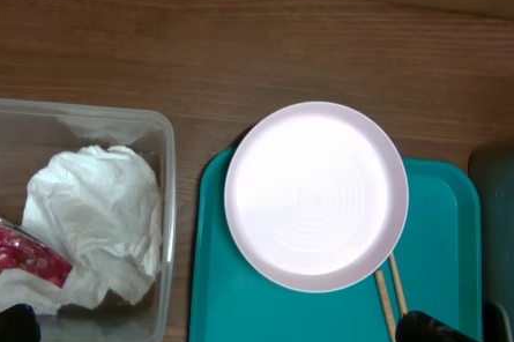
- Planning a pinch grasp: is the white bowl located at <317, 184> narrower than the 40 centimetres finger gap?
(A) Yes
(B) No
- (A) Yes
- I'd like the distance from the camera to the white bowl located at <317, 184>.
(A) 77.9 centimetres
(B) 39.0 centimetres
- (B) 39.0 centimetres
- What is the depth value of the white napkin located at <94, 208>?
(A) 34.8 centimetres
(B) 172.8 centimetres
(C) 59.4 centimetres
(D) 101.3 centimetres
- (A) 34.8 centimetres
